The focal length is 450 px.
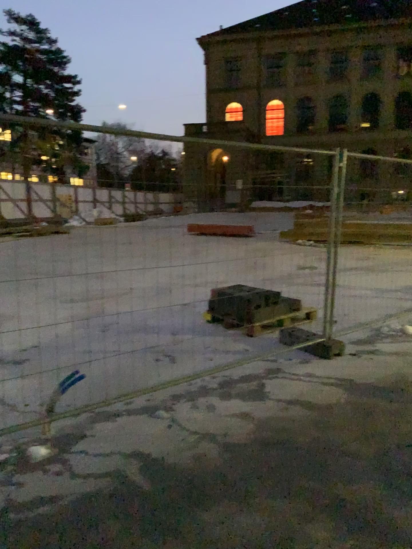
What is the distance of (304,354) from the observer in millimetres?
4477

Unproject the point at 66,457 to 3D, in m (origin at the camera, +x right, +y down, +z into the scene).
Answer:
(-0.81, 1.11, 2.67)

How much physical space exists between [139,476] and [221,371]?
1.62 metres

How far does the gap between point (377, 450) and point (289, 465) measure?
23.7 inches

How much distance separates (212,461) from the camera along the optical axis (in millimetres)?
2668

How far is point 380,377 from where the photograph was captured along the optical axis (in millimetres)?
3943

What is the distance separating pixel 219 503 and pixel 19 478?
1.09 metres

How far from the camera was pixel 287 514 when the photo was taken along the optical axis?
2234mm

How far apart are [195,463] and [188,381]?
1.16 metres

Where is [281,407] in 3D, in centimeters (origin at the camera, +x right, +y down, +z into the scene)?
(56, 103, 337)

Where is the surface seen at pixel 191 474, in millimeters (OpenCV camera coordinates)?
(-79, 1150, 2541)

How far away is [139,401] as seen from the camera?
134 inches

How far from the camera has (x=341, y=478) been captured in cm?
253

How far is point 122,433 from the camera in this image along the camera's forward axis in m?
2.95

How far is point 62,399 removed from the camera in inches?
134

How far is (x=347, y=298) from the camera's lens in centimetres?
492
